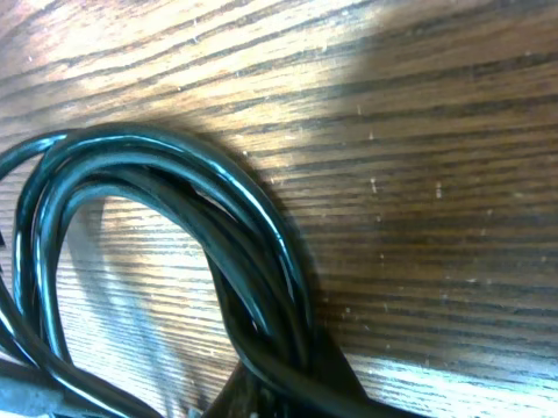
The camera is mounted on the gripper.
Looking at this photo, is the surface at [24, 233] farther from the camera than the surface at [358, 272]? Yes.
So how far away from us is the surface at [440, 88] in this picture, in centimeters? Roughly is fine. 6 centimeters.
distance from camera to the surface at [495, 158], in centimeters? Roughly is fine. 6 centimeters.
